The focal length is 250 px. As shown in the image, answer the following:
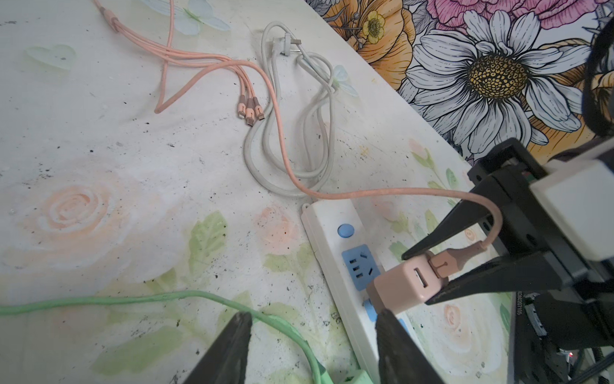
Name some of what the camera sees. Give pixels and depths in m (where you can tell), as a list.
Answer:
- white cord coil (294, 152)
- pink cable (392, 193)
- strip (329, 215): 0.248 m

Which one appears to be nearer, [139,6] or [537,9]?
[139,6]

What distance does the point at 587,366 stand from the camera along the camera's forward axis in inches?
13.71

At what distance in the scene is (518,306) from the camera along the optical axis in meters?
0.351

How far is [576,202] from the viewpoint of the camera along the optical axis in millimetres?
94

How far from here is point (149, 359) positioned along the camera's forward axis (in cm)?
16.5

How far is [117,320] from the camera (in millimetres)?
167

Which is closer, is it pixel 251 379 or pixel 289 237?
pixel 251 379

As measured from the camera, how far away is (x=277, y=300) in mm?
217

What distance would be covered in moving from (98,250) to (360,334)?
204 millimetres

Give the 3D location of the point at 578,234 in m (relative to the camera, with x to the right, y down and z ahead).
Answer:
(0.104, 0.015, 0.095)

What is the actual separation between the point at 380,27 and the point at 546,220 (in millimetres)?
590

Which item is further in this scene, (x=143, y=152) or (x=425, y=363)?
(x=143, y=152)

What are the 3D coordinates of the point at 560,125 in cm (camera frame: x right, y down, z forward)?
(49.3, -12.1, 47.6)

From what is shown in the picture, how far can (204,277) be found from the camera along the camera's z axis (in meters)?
0.201

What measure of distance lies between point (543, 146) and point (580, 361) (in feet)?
1.188

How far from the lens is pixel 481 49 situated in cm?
49.8

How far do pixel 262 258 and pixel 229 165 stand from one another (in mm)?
96
